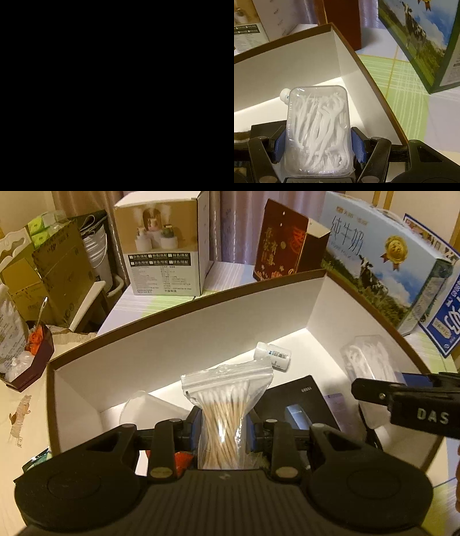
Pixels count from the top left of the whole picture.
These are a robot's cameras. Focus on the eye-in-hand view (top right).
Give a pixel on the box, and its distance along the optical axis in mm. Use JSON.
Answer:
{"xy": [263, 76], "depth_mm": 262}

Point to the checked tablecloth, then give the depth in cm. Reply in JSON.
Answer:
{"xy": [435, 109], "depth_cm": 27.2}

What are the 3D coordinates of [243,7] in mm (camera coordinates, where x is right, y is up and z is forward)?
(-215, 183, 291)

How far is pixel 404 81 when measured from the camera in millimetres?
315

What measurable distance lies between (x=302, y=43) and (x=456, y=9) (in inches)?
8.60

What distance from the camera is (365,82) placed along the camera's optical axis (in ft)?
0.610

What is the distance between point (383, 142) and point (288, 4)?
0.457m

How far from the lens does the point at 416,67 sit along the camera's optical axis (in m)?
0.320

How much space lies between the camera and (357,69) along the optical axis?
202mm

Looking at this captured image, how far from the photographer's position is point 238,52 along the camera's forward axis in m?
0.421

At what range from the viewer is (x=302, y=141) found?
0.124 metres

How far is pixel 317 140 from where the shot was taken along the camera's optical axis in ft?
0.414

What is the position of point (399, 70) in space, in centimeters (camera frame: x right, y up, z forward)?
(10.4, 4.0, 33.2)

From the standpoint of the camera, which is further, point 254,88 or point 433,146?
point 254,88

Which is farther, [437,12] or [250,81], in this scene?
[250,81]

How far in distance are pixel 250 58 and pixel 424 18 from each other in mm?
277

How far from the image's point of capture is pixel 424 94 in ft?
0.959

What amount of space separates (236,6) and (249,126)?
0.262m

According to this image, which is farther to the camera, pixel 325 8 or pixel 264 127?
pixel 325 8
